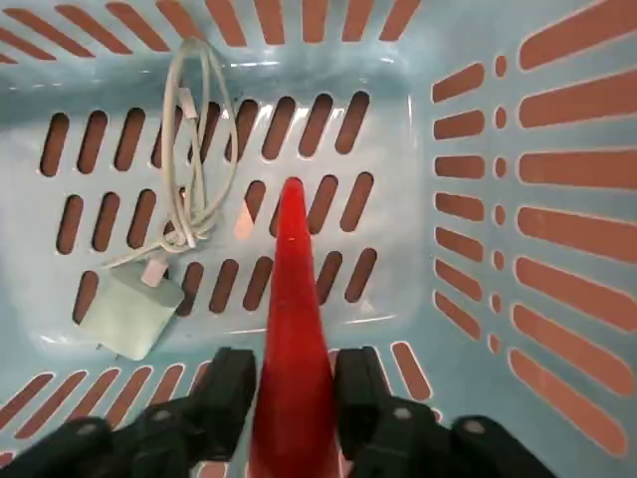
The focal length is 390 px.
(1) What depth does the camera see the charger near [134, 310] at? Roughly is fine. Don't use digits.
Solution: twenty-two centimetres
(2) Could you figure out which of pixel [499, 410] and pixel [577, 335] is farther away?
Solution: pixel [499, 410]
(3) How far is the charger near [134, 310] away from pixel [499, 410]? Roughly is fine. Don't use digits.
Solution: nineteen centimetres
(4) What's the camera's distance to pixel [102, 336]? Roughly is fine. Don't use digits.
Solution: twenty-two centimetres
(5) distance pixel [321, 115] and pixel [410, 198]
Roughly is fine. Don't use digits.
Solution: seven centimetres
